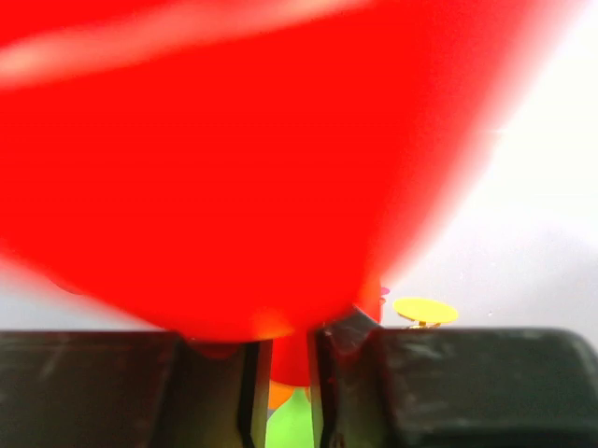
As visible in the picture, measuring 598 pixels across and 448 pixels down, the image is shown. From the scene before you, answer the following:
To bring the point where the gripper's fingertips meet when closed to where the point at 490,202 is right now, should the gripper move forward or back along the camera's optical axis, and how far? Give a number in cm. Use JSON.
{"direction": "forward", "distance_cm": 56.3}

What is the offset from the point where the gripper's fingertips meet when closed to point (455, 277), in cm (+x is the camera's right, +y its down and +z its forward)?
(34.5, 8.7, 62.6)

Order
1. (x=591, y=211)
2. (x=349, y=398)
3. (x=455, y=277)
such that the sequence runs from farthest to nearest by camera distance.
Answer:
(x=455, y=277)
(x=591, y=211)
(x=349, y=398)

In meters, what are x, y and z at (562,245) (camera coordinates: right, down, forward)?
(0.456, 0.028, 0.615)

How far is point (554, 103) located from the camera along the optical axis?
2.044ft

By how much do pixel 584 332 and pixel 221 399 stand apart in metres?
0.739

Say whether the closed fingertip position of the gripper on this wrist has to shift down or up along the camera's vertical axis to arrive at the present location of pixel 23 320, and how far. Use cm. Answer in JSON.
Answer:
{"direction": "down", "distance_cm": 15.6}

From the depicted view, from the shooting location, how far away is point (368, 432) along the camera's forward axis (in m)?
0.052

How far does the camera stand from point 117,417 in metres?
0.034

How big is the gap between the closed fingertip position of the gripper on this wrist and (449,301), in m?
0.735

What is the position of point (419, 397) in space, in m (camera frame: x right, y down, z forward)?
(0.011, 0.015, 0.032)

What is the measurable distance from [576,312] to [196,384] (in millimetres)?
744

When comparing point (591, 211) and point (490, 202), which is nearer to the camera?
point (591, 211)

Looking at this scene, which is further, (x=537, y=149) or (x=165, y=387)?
(x=537, y=149)

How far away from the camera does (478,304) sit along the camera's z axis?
73.6cm

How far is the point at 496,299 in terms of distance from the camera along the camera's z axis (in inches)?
27.83

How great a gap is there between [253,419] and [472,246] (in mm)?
748

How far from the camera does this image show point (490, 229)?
713 millimetres

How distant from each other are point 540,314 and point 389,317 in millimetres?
380

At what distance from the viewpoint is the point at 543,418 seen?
2.9 cm

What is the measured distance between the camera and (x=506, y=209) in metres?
0.689

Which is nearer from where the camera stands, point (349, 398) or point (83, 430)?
point (83, 430)

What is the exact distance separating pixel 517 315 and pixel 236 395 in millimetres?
751

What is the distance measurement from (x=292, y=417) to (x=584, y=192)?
1.938 feet

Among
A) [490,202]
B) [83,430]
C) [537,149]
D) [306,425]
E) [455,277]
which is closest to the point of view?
[83,430]

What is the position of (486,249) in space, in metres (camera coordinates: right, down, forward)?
(0.380, 0.042, 0.721)

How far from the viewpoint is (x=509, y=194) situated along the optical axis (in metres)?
0.684
